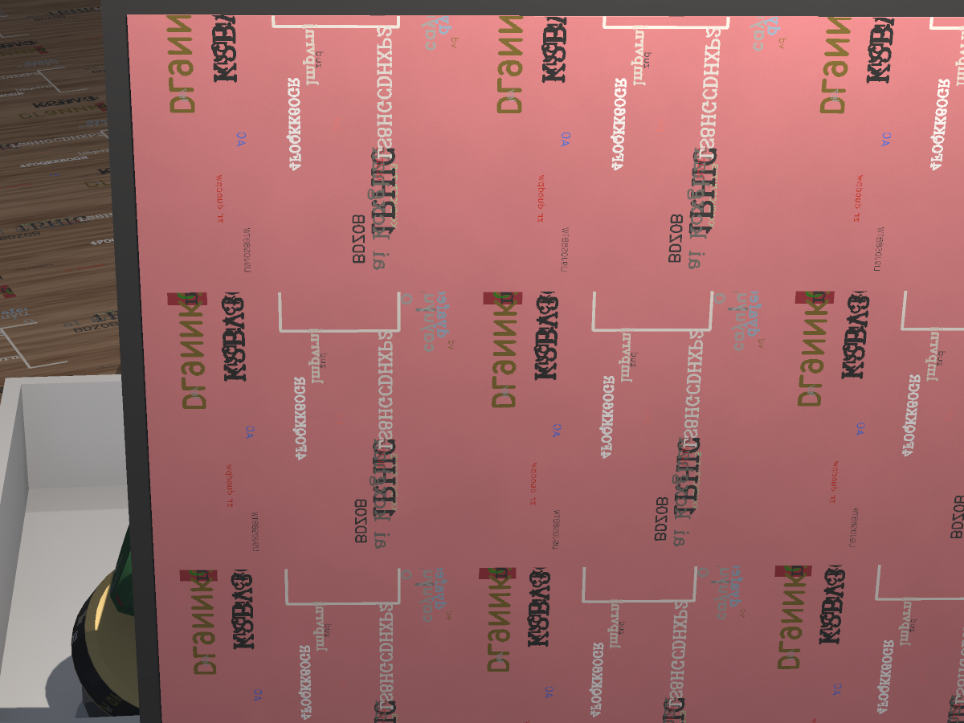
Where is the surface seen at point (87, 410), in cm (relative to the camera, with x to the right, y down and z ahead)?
(-24.4, 3.0, 143.2)

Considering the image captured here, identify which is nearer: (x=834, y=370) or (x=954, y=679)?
(x=834, y=370)

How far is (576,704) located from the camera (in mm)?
946

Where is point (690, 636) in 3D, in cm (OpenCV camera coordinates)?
(8.4, 11.1, 93.5)

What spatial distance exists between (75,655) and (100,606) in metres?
0.031

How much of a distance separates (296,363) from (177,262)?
60 millimetres

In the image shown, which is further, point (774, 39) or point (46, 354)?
point (46, 354)

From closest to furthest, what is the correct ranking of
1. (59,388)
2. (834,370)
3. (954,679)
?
(834,370) < (954,679) < (59,388)

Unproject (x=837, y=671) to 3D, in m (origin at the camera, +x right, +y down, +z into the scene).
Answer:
(0.145, 0.126, 0.944)

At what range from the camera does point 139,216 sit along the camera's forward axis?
852 millimetres

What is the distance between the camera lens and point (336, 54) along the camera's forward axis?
830 mm

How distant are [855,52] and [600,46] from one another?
0.092 meters

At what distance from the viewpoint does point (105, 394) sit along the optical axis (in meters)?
1.429

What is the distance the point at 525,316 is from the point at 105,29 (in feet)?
0.617

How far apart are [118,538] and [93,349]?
11.58 inches

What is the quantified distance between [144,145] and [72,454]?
0.631 meters

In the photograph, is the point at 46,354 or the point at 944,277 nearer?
the point at 944,277

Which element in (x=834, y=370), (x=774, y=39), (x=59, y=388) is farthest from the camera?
(x=59, y=388)

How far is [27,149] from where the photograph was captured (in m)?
2.052

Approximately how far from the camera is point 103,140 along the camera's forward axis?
2.077m

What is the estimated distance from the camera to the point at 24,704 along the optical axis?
4.013 feet

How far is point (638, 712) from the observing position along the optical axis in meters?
0.949

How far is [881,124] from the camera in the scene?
0.849 meters
